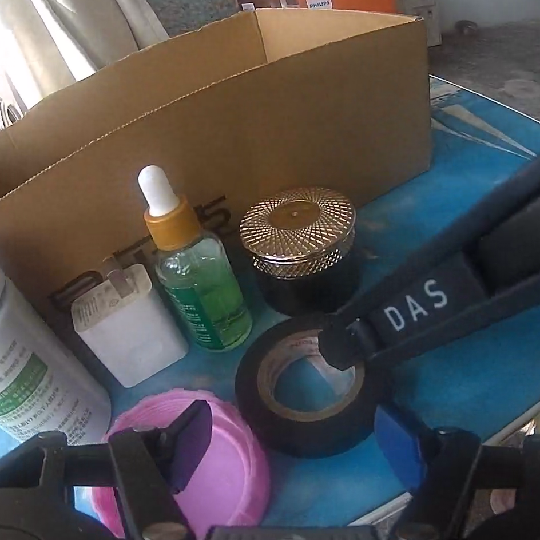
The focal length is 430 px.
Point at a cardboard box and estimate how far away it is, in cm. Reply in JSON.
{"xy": [258, 103], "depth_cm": 19.2}
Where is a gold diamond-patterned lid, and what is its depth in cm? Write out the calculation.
Location: (296, 233)
Opposite edges: (246, 249), (355, 213)
Span in pixels = sqrt((355 - 246)^2 + (249 - 213)^2) = 115 px
True span: about 5.4 cm
Distance from the camera = focal length * true span / span in pixels = 430 * 5.4 / 115 = 20.2 cm
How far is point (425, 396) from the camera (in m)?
0.173
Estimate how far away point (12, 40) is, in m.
0.870
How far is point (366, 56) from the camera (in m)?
0.206
